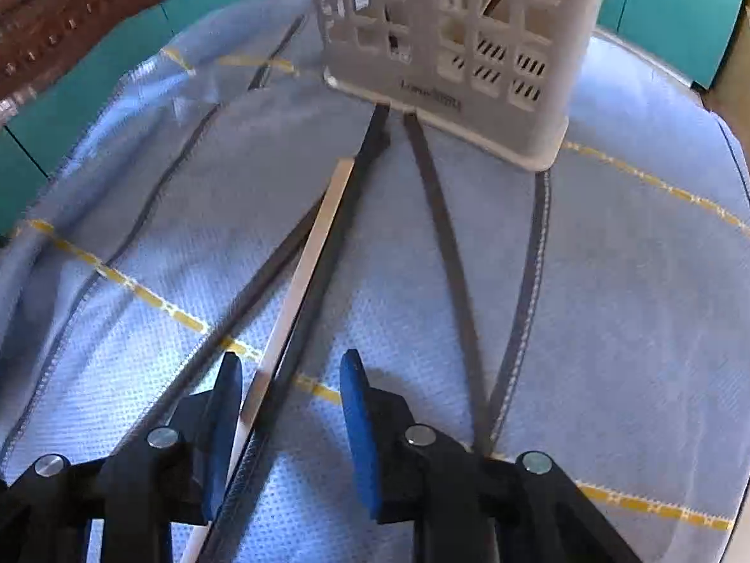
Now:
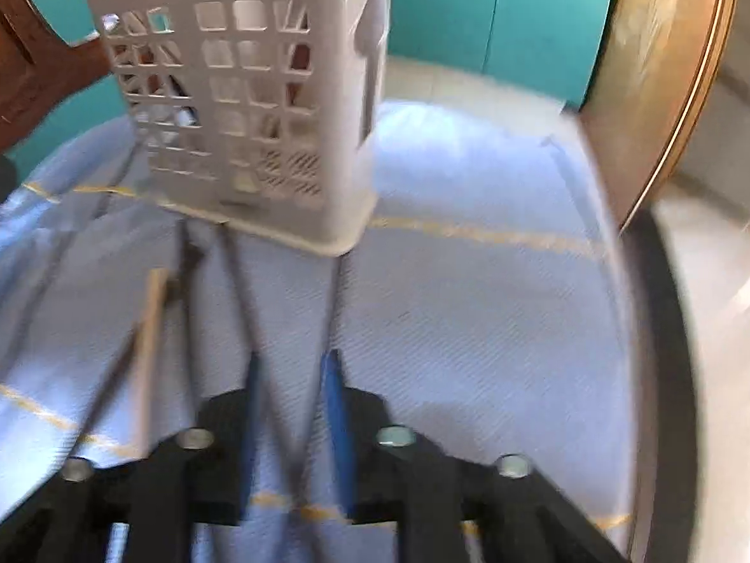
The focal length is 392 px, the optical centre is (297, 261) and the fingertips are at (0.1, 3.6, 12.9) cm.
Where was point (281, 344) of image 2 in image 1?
[479, 259]
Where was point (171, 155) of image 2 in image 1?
[360, 25]
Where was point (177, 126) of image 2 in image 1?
out of view
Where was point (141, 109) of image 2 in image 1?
out of view
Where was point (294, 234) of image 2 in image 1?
[491, 138]
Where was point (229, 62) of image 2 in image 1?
out of view
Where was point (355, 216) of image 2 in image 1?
[558, 132]
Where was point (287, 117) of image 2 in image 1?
[524, 1]
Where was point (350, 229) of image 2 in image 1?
[552, 145]
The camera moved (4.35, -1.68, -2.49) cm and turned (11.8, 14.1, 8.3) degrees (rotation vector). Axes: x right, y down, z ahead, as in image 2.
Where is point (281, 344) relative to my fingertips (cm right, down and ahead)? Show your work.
Match in image 1: (479, 259)
Lens distortion: too large to triangulate
Estimated depth ≈ 17.6 cm
Right of the camera = (x − centre x) × depth ÷ focal length = (281 − 297) × 17.6 ÷ 392 = -0.7 cm
Down from the camera = (y − centre y) × depth ÷ focal length = (344 − 261) × 17.6 ÷ 392 = 3.7 cm
From the fingertips = (right, down, depth) − fingertips = (-0.7, 3.7, 17.6) − (0.1, 3.6, 12.9) = (-0.8, 0.1, 4.7) cm
Would closing now pinch that exact spot? no
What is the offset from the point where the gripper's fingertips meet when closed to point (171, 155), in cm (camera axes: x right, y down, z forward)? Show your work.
Match in image 1: (360, 25)
Lens distortion: too large to triangulate
Estimated depth ≈ 20.6 cm
Right of the camera ≈ -7.0 cm
Down from the camera ≈ -6.0 cm
From the fingertips = (right, down, depth) − fingertips = (-7.0, -6.0, 20.6) − (0.1, 3.6, 12.9) = (-7.1, -9.6, 7.7) cm
Would closing now pinch that exact spot? no
